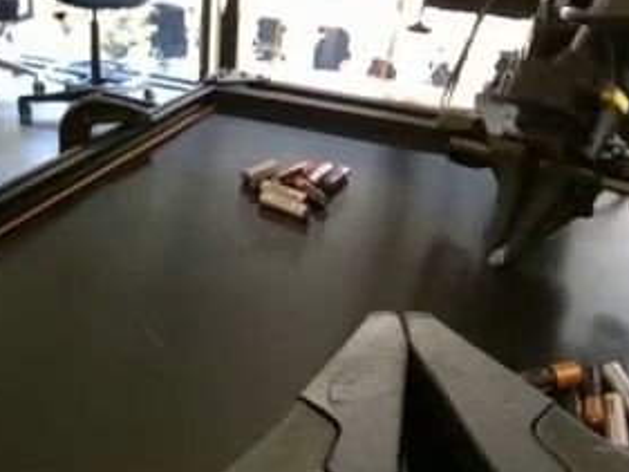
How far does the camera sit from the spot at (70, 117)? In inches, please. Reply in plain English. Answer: From the viewpoint of this photo, the spot at (70, 117) is 25.9 inches away.
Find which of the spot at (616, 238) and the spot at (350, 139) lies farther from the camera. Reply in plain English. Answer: Between the spot at (350, 139) and the spot at (616, 238), the one that lies farther from the camera is the spot at (350, 139).
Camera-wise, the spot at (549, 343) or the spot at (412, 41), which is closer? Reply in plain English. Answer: Between the spot at (549, 343) and the spot at (412, 41), the one that comes first in depth is the spot at (549, 343).
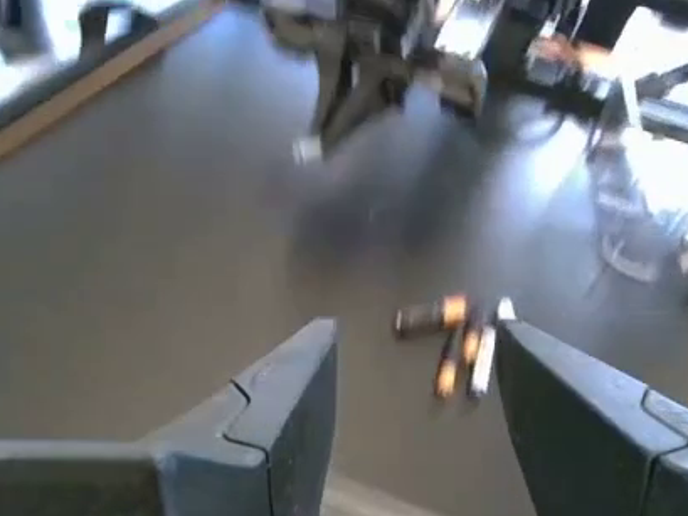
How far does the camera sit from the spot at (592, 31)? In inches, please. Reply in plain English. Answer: From the viewpoint of this photo, the spot at (592, 31) is 36.4 inches away.
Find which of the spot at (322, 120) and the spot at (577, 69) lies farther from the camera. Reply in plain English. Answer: Between the spot at (577, 69) and the spot at (322, 120), the one that lies farther from the camera is the spot at (577, 69).
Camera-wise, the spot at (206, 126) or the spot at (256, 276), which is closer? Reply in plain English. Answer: Between the spot at (206, 126) and the spot at (256, 276), the one that comes first in depth is the spot at (256, 276).
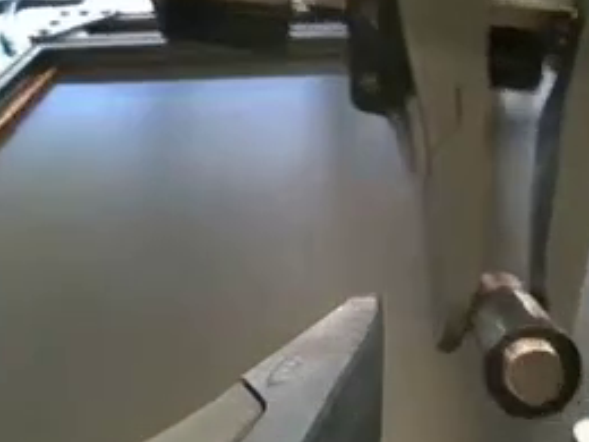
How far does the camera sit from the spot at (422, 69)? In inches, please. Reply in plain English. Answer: From the viewpoint of this photo, the spot at (422, 69) is 5.7 inches away.
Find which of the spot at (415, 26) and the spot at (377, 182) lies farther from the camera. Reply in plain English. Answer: Between the spot at (377, 182) and the spot at (415, 26), the one that lies farther from the camera is the spot at (377, 182).
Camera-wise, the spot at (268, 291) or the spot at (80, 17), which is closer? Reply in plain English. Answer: Between the spot at (268, 291) and the spot at (80, 17), the one that comes first in depth is the spot at (268, 291).
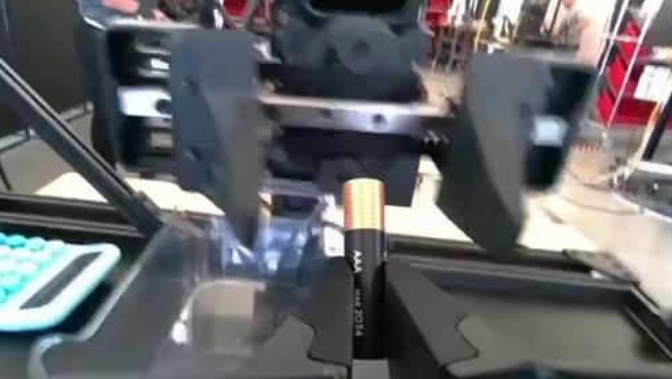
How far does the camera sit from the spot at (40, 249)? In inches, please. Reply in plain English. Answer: From the viewpoint of this photo, the spot at (40, 249) is 15.5 inches away.
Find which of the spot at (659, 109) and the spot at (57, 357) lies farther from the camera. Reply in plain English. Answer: Between the spot at (57, 357) and the spot at (659, 109), the one that lies farther from the camera is the spot at (659, 109).
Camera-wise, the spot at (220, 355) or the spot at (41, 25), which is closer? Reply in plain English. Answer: Between the spot at (220, 355) and the spot at (41, 25), the one that comes first in depth is the spot at (220, 355).
